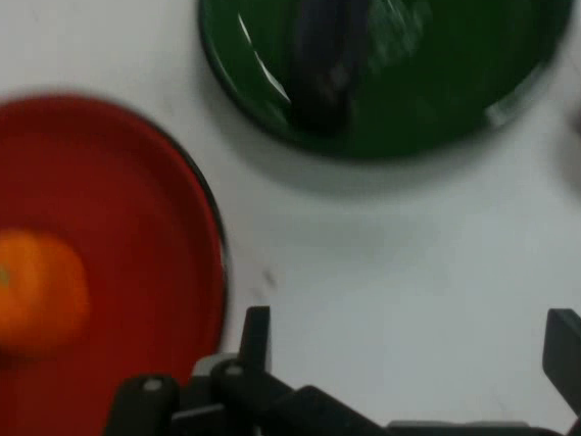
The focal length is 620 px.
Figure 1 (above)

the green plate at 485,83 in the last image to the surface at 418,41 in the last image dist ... 4.9 centimetres
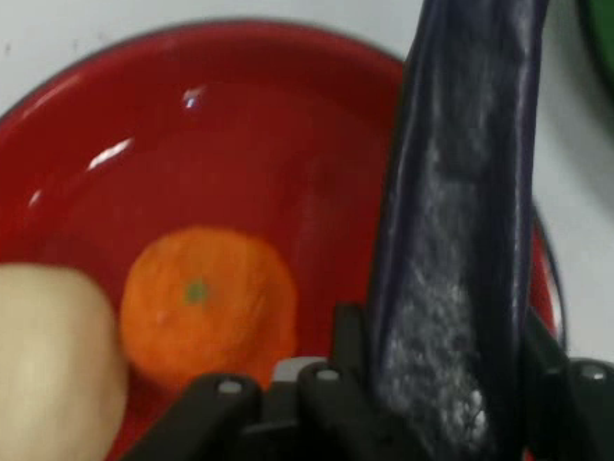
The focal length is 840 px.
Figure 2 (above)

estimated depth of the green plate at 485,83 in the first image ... 36.2 centimetres
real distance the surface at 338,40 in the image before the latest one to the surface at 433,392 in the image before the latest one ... 20.0 centimetres
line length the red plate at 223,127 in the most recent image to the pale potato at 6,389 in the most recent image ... 13.4 centimetres
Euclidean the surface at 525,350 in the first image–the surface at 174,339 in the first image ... 19.0 centimetres
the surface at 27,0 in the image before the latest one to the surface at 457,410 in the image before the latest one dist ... 38.6 centimetres
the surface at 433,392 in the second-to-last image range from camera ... 32.5 centimetres
